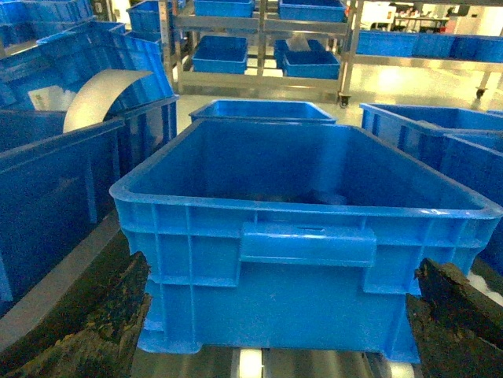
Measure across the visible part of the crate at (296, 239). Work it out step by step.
Real span ≈ 28.6 cm
Edges: (125, 234), (484, 246)
Apparent span = √((484 - 125)² + (246 - 234)²) = 359 px
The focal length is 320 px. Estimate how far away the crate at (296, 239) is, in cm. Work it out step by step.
Distance = focal length × real span / apparent span = 320 × 28.6 / 359 = 25.5 cm
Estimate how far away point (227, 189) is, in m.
0.67
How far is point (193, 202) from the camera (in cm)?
23.3
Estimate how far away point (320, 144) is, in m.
0.64
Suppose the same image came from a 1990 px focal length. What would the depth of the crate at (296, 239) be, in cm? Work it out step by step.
Distance = focal length × real span / apparent span = 1990 × 28.6 / 359 = 158.5 cm
